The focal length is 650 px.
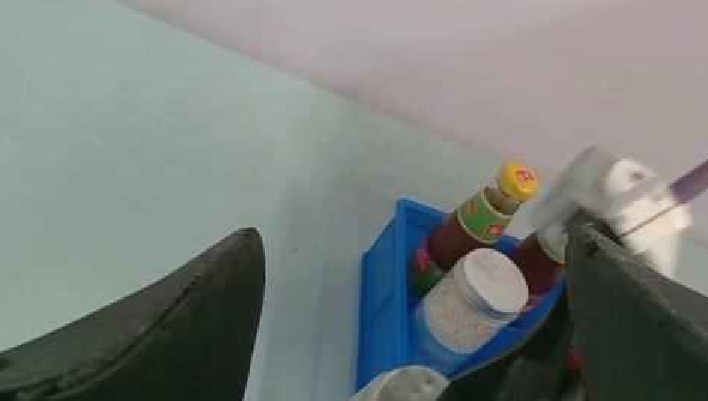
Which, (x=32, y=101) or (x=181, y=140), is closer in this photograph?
(x=32, y=101)

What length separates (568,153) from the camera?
844 mm

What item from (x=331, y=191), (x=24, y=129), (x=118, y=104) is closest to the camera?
(x=24, y=129)

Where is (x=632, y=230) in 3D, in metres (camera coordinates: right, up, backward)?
(0.086, -0.009, -0.192)

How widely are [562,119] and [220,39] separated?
16.98 inches

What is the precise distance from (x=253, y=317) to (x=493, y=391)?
19.0 cm

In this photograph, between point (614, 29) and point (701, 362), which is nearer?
point (701, 362)

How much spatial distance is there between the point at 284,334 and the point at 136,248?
0.139 metres

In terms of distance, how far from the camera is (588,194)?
20.0 centimetres

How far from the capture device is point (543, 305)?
1.981 feet

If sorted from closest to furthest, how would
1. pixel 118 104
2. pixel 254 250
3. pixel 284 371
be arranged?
pixel 254 250 → pixel 284 371 → pixel 118 104

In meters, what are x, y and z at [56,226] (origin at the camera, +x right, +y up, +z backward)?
(-0.230, -0.019, -0.529)

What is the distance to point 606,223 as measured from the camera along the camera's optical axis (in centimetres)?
19.5

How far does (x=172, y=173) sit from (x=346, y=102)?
0.836 feet

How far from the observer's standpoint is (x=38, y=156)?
1.838 ft

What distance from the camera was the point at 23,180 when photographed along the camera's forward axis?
0.542m

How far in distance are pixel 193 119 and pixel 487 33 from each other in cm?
33.7

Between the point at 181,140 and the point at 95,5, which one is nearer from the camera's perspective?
the point at 181,140

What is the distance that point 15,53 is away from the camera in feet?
2.026

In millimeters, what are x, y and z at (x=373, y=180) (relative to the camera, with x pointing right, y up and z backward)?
(23, 23, -721)

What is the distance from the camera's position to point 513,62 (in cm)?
74.8

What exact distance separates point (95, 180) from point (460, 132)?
446mm

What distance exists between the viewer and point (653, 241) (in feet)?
0.633
